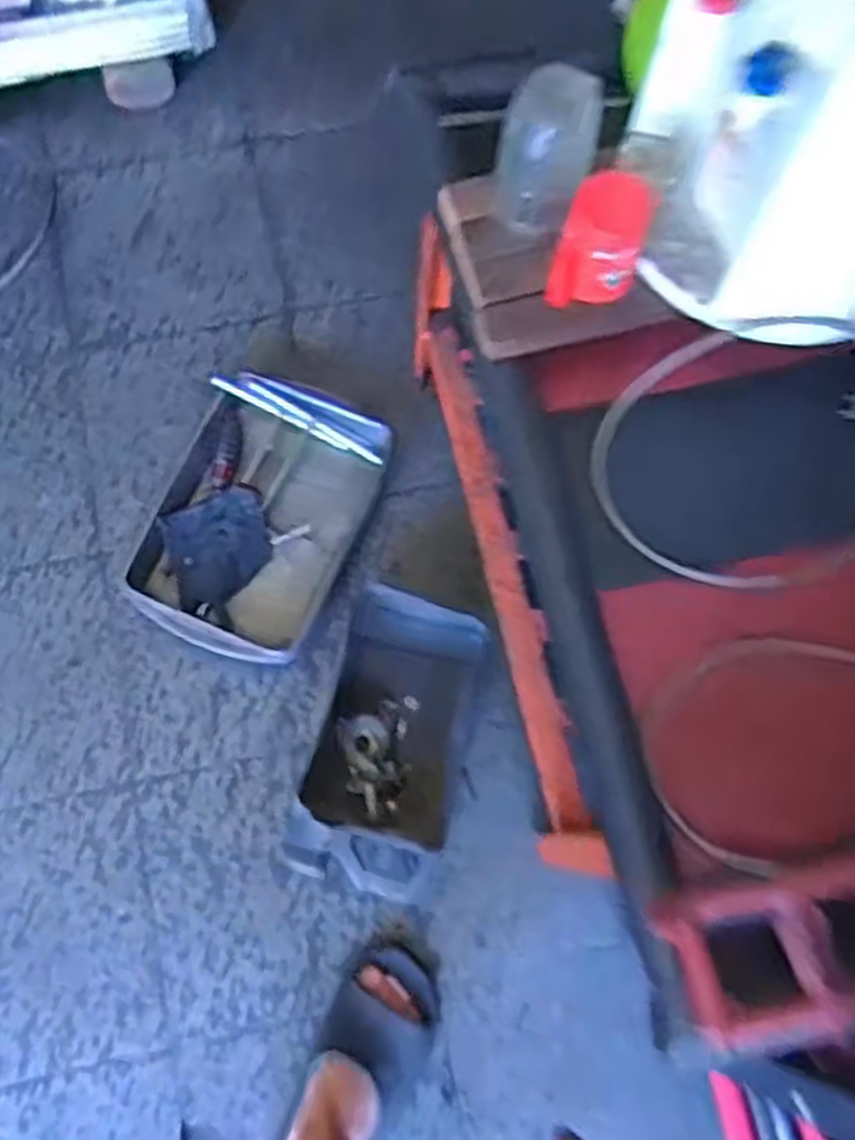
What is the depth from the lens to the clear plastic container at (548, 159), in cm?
78.8
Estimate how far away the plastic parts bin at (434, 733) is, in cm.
107.6
